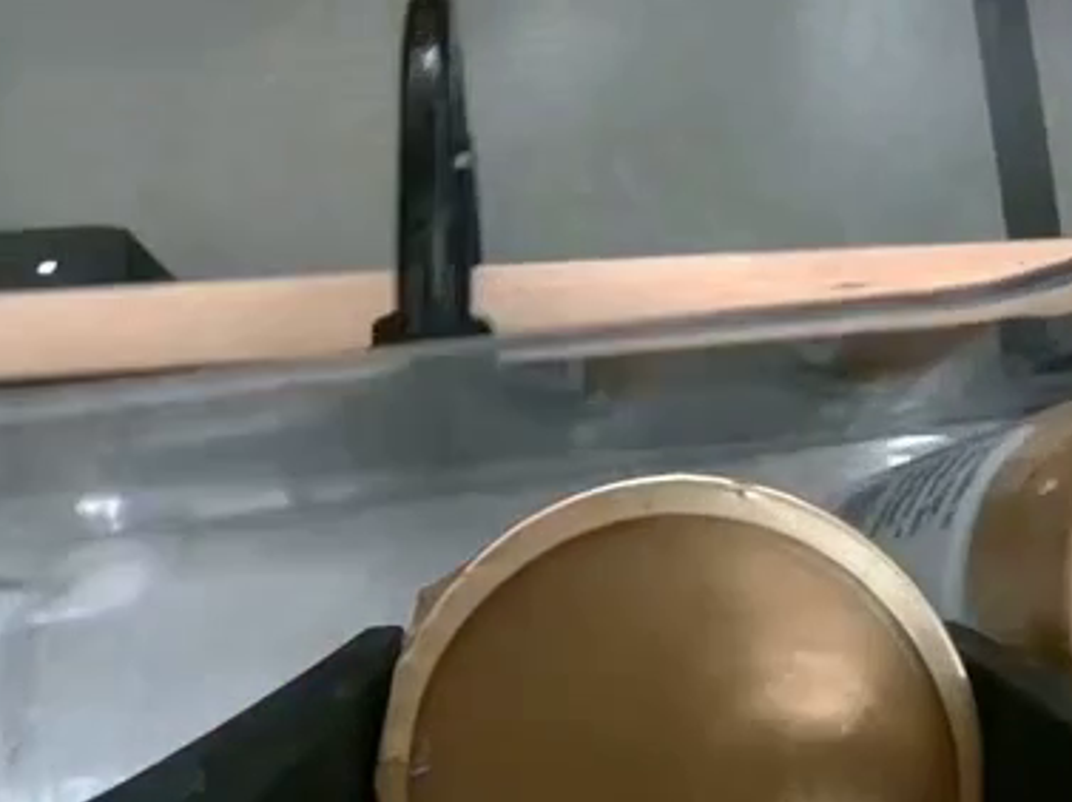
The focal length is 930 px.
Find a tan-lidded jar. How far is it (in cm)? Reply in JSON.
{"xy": [675, 746], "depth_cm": 9.1}
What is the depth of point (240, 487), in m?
0.21
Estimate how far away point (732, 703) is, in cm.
9.1
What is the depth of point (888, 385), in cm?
20.8
